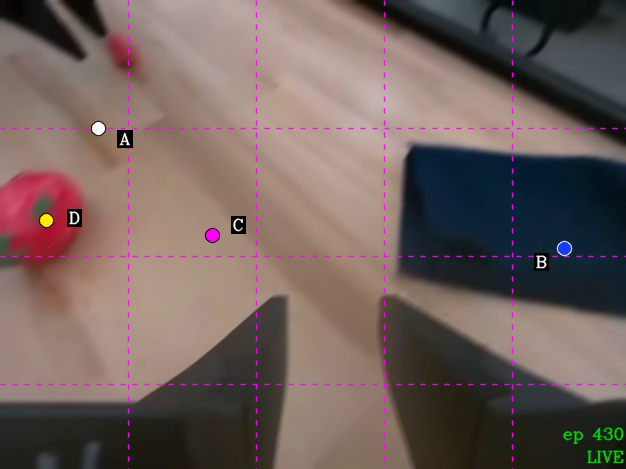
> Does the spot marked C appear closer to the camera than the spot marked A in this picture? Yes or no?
yes
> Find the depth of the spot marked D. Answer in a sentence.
That's 23.6 cm.
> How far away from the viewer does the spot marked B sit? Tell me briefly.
Approximately 26.6 cm.
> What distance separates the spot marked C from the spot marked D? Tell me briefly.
Straight line: 9.6 cm.
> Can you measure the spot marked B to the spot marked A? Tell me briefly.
~34.9 cm
